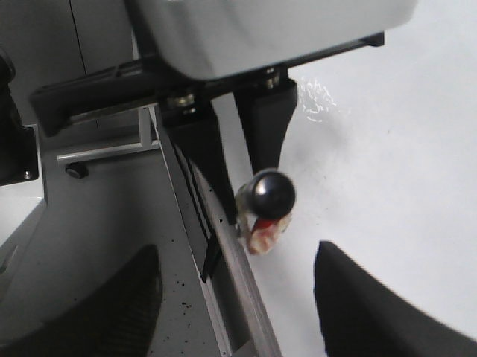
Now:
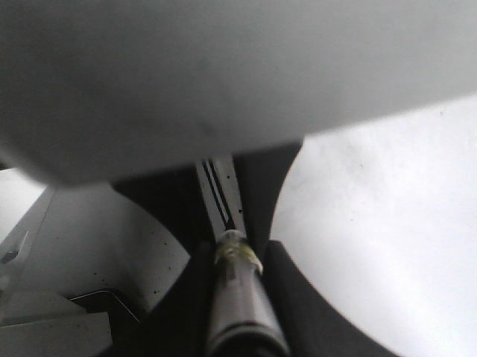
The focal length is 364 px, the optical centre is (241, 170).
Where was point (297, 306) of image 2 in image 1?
on the gripper
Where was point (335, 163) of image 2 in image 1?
[305, 177]
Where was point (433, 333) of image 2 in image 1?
hidden
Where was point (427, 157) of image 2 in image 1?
[382, 170]
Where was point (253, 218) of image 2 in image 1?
moved
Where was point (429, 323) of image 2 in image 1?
hidden
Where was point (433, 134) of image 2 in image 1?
[386, 150]
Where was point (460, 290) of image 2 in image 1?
[411, 285]
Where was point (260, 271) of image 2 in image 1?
on the gripper
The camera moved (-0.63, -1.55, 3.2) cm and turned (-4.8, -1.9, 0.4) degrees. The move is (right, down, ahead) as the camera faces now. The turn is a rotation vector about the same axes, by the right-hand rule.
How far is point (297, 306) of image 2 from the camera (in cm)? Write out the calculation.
In image 1: it moves with the camera, so can't triangulate
Depth ≈ 7.8 cm
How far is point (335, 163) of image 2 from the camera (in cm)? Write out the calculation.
In image 1: (305, 177)
Lens distortion: small
Without the rotation = (305, 177) rotated by (4.8, 1.9, -0.4) degrees = (318, 146)
Disparity in x = 318 - 335 = -17 px
Pixels from centre = 318 - 241 = 77 px
Depth = (focal length · move right - pixels from centre · move ahead) / disparity = (364 · (-0.63) - 77 · 3.2) / (-17) = (-229.32 - 246.4) / (-17) = -475.72 / (-17) = 28.0 cm
